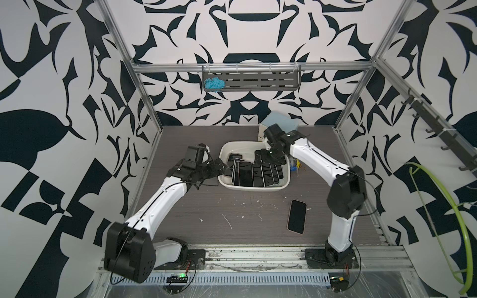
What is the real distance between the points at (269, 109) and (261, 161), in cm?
48.4
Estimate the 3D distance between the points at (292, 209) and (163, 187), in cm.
59.9
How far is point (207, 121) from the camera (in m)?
1.234
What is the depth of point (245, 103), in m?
1.137
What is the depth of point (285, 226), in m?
0.836
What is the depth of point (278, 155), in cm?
73.7
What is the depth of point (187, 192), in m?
0.592
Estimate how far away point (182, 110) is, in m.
1.176
